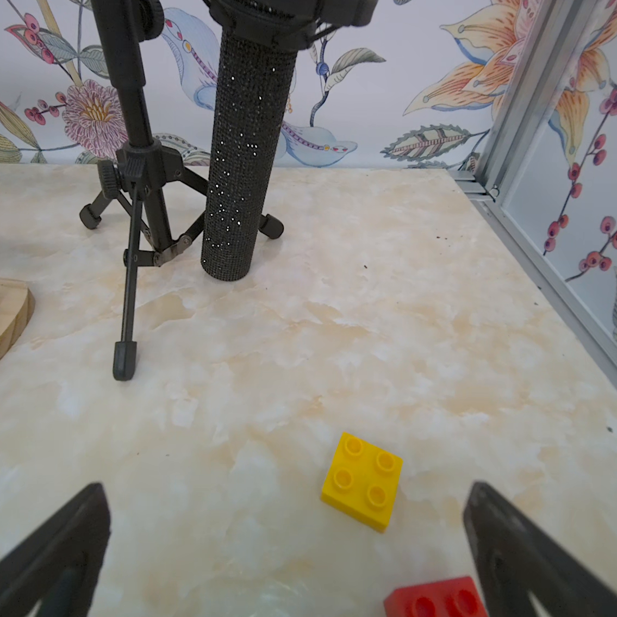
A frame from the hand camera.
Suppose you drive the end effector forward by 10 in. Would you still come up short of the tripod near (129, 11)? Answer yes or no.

no

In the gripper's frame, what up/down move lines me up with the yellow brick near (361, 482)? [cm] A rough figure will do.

6 down

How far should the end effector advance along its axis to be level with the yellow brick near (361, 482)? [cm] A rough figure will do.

6

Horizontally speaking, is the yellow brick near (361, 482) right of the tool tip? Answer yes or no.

yes

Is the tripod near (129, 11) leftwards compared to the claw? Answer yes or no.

yes

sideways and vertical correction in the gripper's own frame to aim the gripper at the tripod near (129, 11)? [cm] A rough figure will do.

8 left and 13 up

